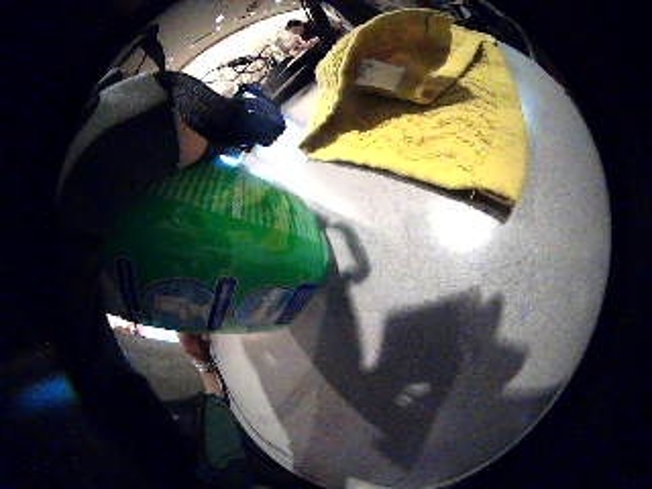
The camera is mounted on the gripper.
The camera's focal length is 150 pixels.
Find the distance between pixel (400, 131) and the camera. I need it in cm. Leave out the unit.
6.4

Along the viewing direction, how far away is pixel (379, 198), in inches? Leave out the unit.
2.8

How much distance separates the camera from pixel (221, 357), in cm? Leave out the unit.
17.9

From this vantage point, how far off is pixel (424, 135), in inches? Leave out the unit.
2.2

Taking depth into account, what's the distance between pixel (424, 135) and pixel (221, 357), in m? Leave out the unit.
0.368

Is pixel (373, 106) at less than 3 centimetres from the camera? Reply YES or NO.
NO

